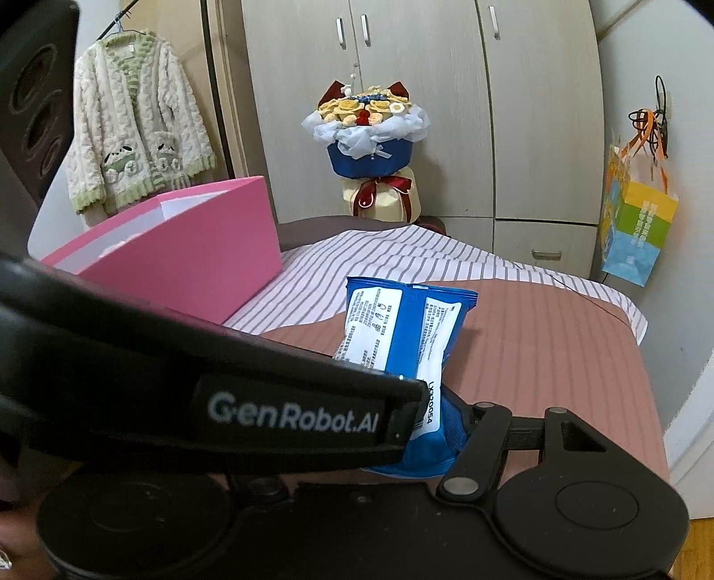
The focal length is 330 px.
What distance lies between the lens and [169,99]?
0.849 metres

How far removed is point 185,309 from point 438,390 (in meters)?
0.214

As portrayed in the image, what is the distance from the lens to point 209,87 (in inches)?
37.09

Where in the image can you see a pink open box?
[178,258]

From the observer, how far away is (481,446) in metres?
0.073

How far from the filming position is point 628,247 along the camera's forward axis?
0.460 meters

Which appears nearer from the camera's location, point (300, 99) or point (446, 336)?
point (446, 336)

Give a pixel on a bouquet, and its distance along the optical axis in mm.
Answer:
[371,147], 640 mm

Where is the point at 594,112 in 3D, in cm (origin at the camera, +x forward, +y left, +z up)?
(63.0, -65.8, 57.4)

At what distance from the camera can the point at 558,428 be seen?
0.075 m

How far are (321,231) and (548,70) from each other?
0.798m

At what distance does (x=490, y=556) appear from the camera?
0.039 m

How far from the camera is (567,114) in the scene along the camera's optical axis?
0.666 meters

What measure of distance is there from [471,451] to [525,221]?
3.258 ft

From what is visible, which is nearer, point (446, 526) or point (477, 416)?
point (446, 526)

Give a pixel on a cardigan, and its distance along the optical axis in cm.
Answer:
(134, 134), 77.9 cm

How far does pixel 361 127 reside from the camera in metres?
0.615

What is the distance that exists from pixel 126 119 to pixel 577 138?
4.536 ft

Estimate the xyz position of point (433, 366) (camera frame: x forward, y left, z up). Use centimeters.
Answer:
(14.1, -3.1, -2.2)

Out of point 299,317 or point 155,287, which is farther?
point 299,317
